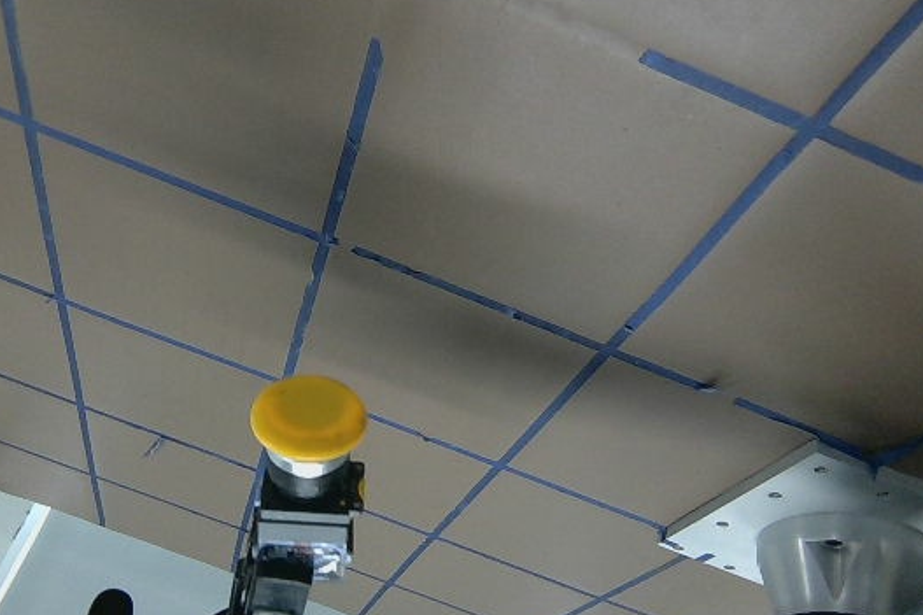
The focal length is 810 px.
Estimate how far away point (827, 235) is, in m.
0.50
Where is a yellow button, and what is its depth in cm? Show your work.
Position in the image: (309, 419)
Opposite edges: (251, 418), (365, 418)
Size in the image = 365 - 251 = 114 px
True size ~ 4.7 cm
Depth = focal length * true size / size in the image = 810 * 4.7 / 114 = 33.4 cm
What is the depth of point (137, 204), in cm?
65.8
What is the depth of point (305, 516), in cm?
33.4
